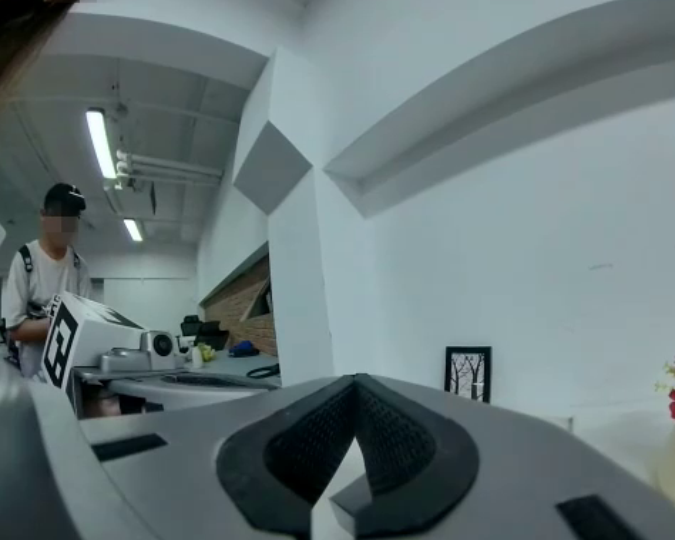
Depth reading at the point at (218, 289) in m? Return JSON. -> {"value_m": 2.68}
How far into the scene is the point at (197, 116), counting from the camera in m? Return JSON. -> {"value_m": 1.79}
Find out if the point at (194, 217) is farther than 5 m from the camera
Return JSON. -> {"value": false}
